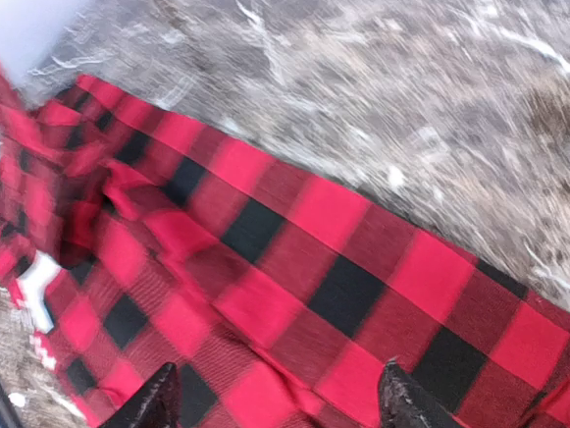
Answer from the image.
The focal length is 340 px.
How far back from the lens is the spot at (330, 162) (centimeters)?
24 cm
What's the distance to the spot at (64, 80) from the camera position (centimeters)?
43 cm
How far are the spot at (372, 123) and the spot at (392, 159) from each other (centimeters)?
4 cm
What's the camera depth reading for the spot at (121, 422) (centimeters)?
6 cm
